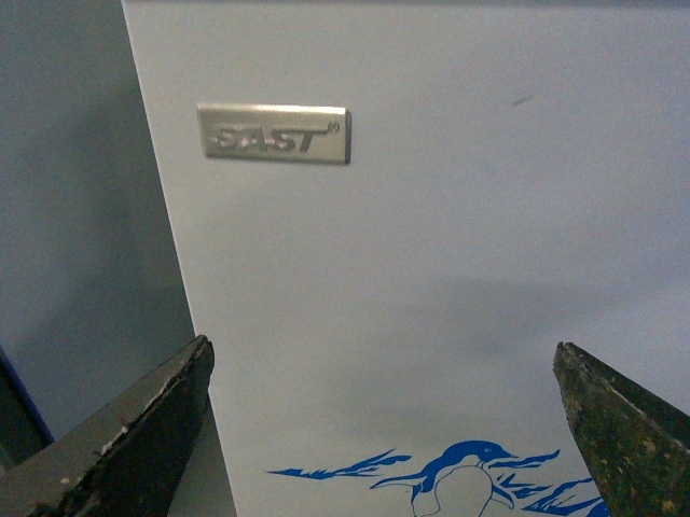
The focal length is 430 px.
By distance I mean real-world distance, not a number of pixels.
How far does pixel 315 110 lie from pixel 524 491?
272 millimetres

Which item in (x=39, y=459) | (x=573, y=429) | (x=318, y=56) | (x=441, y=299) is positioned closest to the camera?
(x=39, y=459)

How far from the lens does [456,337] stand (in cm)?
23.1

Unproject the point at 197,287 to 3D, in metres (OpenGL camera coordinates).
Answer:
(-0.081, -0.012, -0.236)

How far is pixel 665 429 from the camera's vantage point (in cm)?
7.1

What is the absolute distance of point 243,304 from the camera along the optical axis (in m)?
0.239

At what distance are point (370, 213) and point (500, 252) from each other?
2.58 inches

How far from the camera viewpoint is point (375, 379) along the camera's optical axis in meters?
0.253

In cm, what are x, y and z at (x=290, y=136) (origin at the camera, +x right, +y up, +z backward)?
(-2.4, 5.6, -18.9)

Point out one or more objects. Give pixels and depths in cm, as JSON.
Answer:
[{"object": "silver brand badge", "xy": [273, 133], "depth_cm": 18.9}, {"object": "blue penguin drawing", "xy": [464, 486], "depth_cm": 28.9}]

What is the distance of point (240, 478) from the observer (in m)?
0.319

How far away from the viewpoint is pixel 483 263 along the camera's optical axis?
8.29 inches

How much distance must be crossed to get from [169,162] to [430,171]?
4.77 inches

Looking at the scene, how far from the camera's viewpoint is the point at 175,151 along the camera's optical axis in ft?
0.651

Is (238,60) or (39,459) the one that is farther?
(238,60)

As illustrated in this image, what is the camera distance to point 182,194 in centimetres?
20.9

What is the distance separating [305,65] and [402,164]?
0.058m

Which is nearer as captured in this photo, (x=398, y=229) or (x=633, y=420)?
(x=633, y=420)
